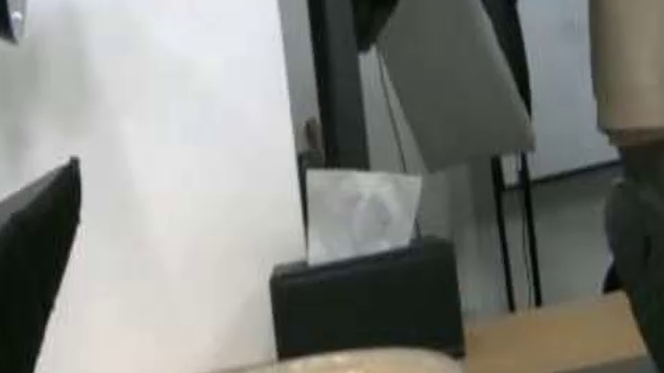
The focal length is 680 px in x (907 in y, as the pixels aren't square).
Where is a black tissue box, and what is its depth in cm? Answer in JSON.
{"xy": [395, 297], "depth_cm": 70.4}
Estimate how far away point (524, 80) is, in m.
2.014
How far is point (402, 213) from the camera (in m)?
0.740
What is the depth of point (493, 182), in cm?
295.5
